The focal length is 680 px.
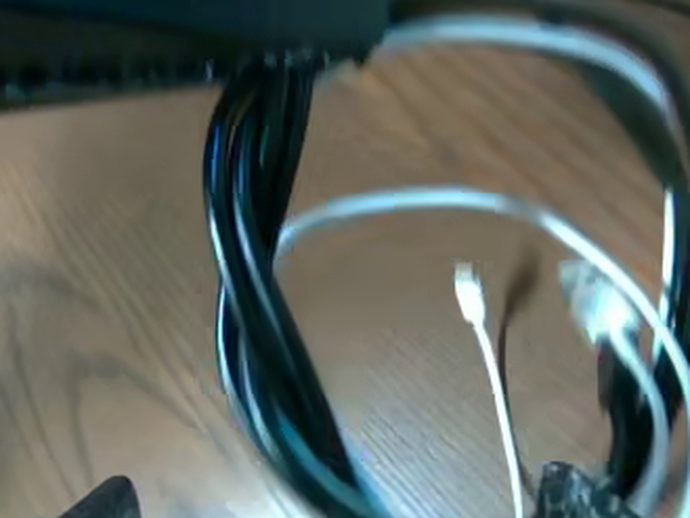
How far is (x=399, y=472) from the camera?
0.299 meters

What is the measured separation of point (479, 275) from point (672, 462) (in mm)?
109

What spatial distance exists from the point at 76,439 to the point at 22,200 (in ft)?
0.564

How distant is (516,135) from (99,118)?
26.8 centimetres

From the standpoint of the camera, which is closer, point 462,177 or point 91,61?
point 91,61

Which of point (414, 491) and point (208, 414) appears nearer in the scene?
point (414, 491)

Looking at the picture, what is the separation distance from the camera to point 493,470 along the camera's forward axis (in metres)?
0.284

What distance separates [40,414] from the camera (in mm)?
387

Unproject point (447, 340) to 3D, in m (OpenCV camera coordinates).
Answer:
(0.046, 0.037, 0.310)

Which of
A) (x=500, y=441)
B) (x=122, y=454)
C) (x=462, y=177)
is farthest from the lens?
(x=122, y=454)

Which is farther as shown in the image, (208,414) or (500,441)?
(208,414)

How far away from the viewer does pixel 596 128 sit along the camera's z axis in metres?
0.314

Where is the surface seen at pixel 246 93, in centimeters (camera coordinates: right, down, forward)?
(-1.9, -3.1, 12.9)

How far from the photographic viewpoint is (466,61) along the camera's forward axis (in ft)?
1.150

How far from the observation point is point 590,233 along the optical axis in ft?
0.986

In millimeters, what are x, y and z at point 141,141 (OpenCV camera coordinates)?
(-126, -72, 420)

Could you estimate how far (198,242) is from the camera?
381mm

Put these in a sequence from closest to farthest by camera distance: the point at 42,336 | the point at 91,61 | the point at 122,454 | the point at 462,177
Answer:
the point at 91,61
the point at 462,177
the point at 122,454
the point at 42,336

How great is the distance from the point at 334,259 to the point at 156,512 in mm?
159

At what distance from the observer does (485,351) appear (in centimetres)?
30.2

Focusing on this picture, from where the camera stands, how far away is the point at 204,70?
0.374 feet

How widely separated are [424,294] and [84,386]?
0.668ft

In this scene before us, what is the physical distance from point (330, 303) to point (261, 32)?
234 mm
